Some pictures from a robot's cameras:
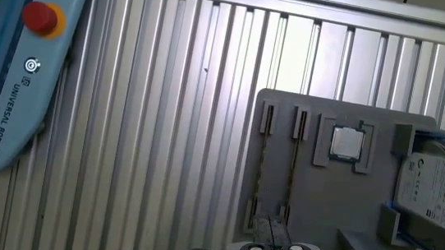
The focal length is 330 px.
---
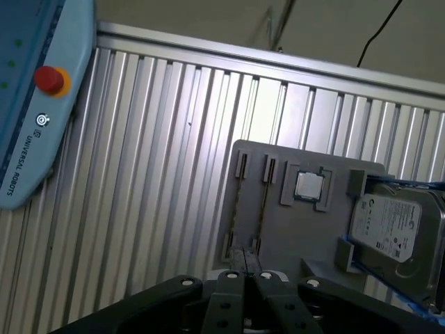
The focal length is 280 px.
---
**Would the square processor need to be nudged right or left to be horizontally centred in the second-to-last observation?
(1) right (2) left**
(2) left

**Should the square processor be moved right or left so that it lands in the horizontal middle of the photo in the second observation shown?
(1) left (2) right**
(1) left

